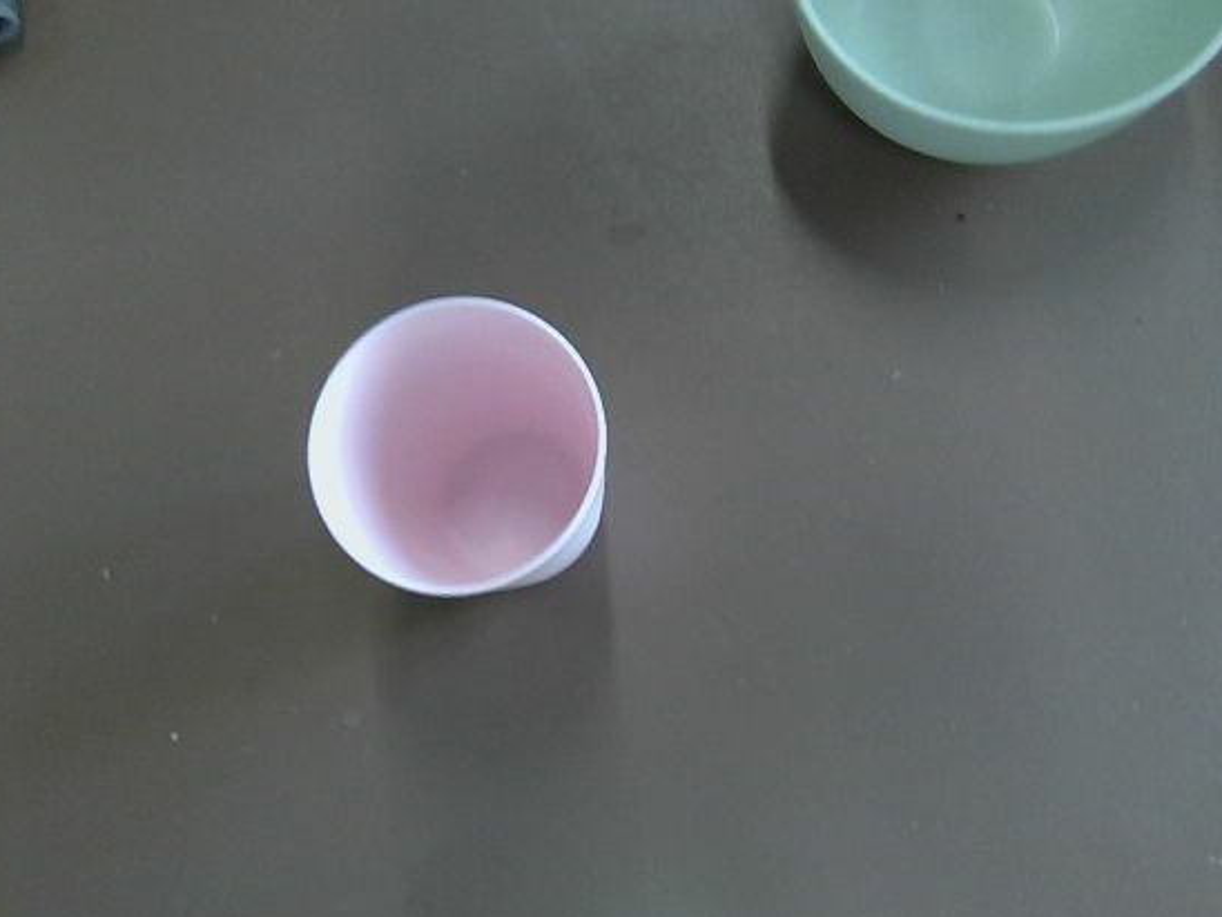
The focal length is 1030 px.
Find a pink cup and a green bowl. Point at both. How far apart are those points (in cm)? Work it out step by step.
Pink cup: pixel (460, 418), depth ≈ 32.3 cm
Green bowl: pixel (964, 79), depth ≈ 33.8 cm
Difference in the image plane ≈ 19.8 cm
Depth difference = 33.8 - 32.3 = 1.5 cm
Total distance = √(difference in the image plane² + depth difference²) = √(19.8² + 1.5²) = 19.9 cm
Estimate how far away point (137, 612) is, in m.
0.345
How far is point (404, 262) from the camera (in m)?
0.355
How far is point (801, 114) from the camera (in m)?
0.349
